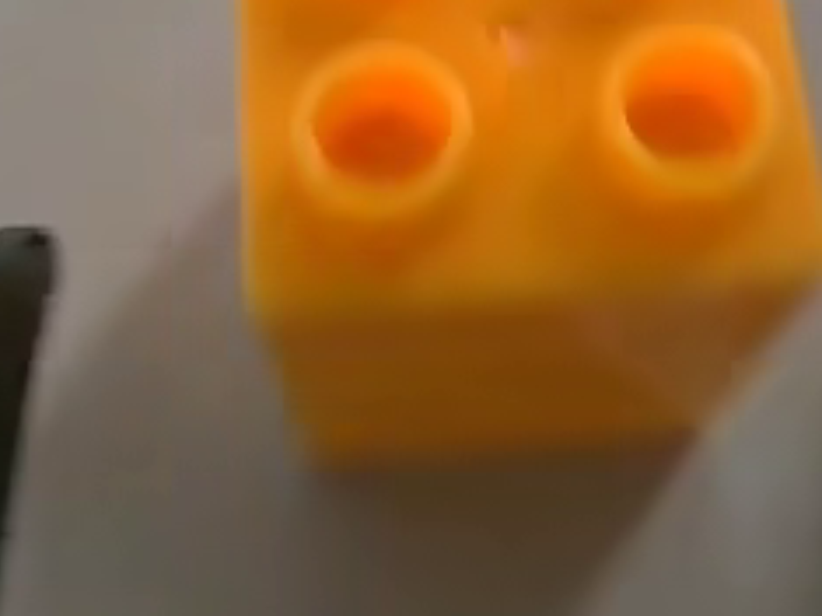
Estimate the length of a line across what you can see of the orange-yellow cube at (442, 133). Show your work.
Real size ~ 3.4 cm
Edge pixels: (241, 146), (806, 110)
Apparent size = sqrt((806 - 241)**2 + (146 - 110)**2) = 566 px
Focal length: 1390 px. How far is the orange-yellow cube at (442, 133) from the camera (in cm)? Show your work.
Distance = focal length * real size / apparent size = 1390 * 3.4 / 566 = 8.3 cm
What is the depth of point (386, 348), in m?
0.086
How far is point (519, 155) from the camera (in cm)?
8.2
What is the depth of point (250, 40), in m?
0.086
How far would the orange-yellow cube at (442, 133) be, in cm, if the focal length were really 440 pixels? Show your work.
Distance = focal length * real size / apparent size = 440 * 3.4 / 566 = 2.6 cm
